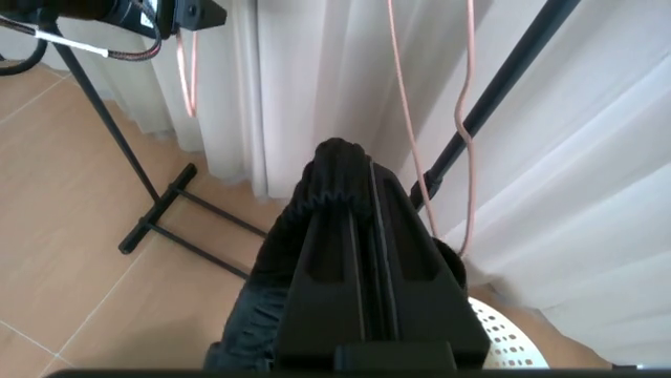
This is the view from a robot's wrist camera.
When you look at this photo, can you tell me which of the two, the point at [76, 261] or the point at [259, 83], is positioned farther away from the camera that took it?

point at [76, 261]

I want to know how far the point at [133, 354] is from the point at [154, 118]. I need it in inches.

33.3

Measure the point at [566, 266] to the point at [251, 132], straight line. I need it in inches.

37.6

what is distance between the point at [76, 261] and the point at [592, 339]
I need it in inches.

70.7

